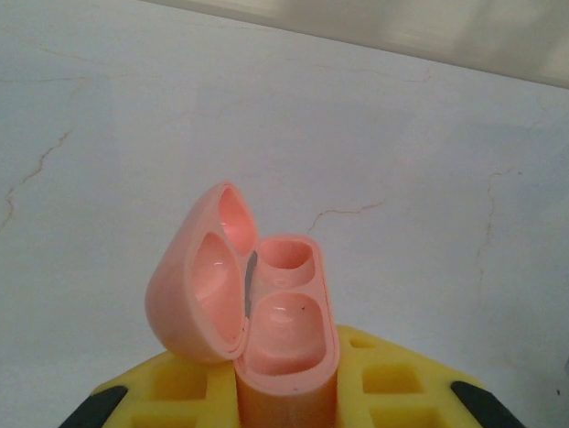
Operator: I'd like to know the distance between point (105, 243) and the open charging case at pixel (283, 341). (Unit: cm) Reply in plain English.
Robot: The distance separating point (105, 243) and the open charging case at pixel (283, 341) is roughly 19.8cm.
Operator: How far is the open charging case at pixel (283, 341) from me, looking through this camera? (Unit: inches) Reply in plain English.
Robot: The open charging case at pixel (283, 341) lies at roughly 3.0in from the camera.
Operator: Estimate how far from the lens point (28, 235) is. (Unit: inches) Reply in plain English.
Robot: Seen from the camera, point (28, 235) lies at a depth of 8.8in.
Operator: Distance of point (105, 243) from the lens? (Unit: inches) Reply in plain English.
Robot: The camera is separated from point (105, 243) by 9.2in.
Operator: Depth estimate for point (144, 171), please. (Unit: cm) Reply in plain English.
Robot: Point (144, 171) appears at a camera distance of 27.6cm.
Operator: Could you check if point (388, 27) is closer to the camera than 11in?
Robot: no
